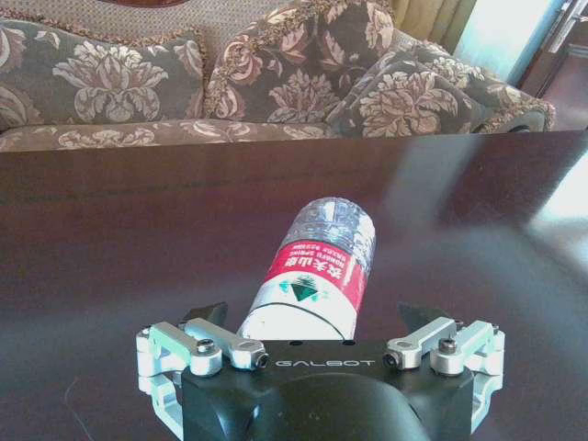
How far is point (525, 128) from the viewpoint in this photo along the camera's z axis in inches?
45.09

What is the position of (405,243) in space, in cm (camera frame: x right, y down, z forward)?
(10.2, 1.7, 33.3)

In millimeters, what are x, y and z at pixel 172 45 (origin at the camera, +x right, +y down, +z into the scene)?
(-411, -600, 1202)

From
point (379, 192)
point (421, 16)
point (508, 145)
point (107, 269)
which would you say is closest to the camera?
point (107, 269)

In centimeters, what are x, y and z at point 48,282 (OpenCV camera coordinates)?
(-16.4, 3.8, 23.9)

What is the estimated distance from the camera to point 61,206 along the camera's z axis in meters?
0.291

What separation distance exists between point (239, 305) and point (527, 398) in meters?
0.205

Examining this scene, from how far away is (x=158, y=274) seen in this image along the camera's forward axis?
0.260 metres

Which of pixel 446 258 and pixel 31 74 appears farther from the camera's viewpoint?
pixel 31 74

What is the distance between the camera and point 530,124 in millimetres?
1146

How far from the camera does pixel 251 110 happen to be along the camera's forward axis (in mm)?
1301

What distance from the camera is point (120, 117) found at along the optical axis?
1142 mm

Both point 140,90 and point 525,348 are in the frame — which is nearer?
point 525,348

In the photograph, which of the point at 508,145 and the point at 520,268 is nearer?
the point at 520,268

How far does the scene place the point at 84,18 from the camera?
44.70 inches

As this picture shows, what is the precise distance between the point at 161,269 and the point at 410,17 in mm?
2642

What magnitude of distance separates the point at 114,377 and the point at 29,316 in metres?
0.069

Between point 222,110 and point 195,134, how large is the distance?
0.180 metres

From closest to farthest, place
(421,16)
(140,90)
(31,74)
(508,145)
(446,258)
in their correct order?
1. (446,258)
2. (508,145)
3. (31,74)
4. (140,90)
5. (421,16)

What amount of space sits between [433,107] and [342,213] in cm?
100.4

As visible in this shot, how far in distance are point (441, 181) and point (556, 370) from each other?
9.28 inches

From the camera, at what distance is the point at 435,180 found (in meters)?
0.432

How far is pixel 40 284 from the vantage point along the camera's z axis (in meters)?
0.237
